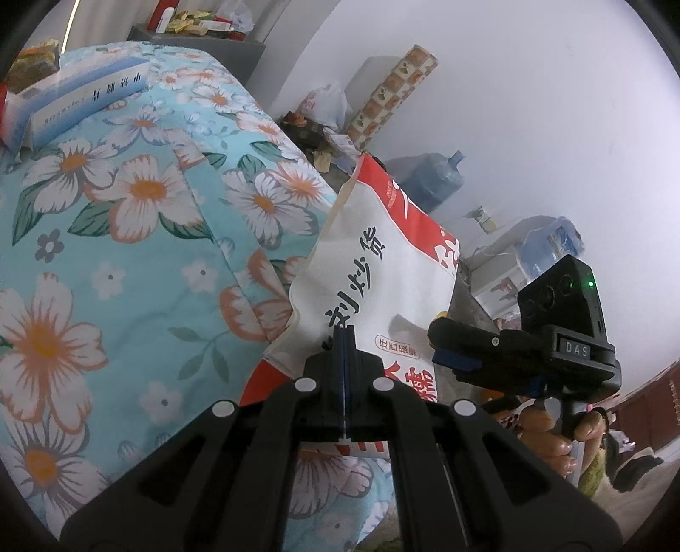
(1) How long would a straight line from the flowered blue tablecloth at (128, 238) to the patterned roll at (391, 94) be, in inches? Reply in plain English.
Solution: Taking depth into account, the flowered blue tablecloth at (128, 238) and the patterned roll at (391, 94) are 57.0 inches apart.
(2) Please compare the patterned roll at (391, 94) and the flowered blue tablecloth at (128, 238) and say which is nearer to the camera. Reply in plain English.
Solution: Between the patterned roll at (391, 94) and the flowered blue tablecloth at (128, 238), the one closer to the camera is the flowered blue tablecloth.
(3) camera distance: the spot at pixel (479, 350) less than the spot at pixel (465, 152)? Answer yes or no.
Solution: Yes.
